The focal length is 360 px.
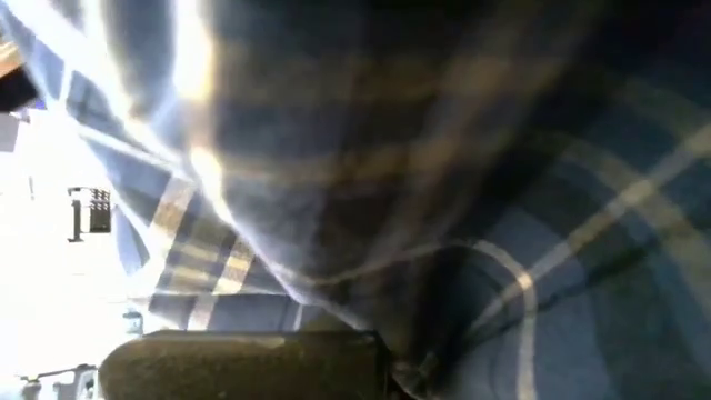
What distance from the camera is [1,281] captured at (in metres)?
2.275

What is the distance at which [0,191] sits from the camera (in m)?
2.260

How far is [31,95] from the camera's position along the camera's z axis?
0.171 m
